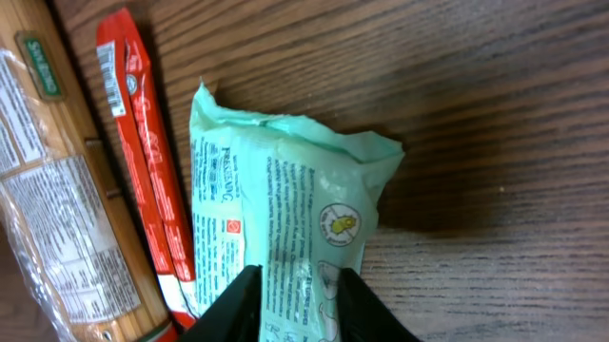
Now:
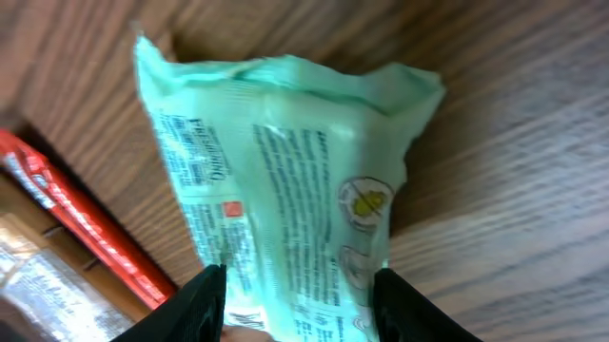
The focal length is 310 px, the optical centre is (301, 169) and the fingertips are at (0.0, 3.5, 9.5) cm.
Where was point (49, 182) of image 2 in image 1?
[138, 88]
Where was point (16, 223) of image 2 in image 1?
[65, 117]
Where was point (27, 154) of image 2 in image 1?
[132, 51]
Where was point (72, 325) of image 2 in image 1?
[65, 250]
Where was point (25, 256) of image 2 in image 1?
[57, 153]
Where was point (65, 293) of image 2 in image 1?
[77, 211]
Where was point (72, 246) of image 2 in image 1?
[106, 167]
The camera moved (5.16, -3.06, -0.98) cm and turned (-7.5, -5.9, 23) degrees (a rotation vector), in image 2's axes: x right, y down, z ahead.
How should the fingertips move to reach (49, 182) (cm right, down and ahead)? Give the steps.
Same point in image 1: (138, 88)
Lens distortion: small
Corrected for the turn = (138, 88) rotated by (7.5, 5.9, -23) degrees = (146, 113)
Shift in x = 146 - 49 = 97 px
Pixels from centre = 146 - 301 = -155 px
Depth = (focal length · move right - pixels from centre · move ahead) / shift = (310 · 5.16 - (-155) · (-0.98)) / 97 = (1599.6 - 151.9) / 97 = 1447.7 / 97 = 14.9 cm
Right of the camera ≈ -12.3 cm
Down from the camera ≈ 0.7 cm
From the fingertips = (right, down, depth) - fingertips = (-12.3, 0.7, 14.9) - (0.0, 3.5, 9.5) = (-12.3, -2.8, 5.4) cm
Between the fingers? no
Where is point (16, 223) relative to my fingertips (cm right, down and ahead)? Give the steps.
Same point in image 1: (65, 117)
Lens distortion: small
Corrected for the turn = (65, 117) rotated by (7.5, 5.9, -23) degrees = (100, 166)
Shift in x = 100 - 16 = 84 px
Pixels from centre = 100 - 301 = -201 px
Depth = (focal length · move right - pixels from centre · move ahead) / shift = (310 · 5.16 - (-201) · (-0.98)) / 84 = (1599.6 - 196.98) / 84 = 1402.62 / 84 = 16.7 cm
Right of the camera ≈ -15.6 cm
Down from the camera ≈ 3.0 cm
From the fingertips = (right, down, depth) - fingertips = (-15.6, 3.0, 16.7) - (0.0, 3.5, 9.5) = (-15.6, -0.5, 7.2) cm
Between the fingers? no
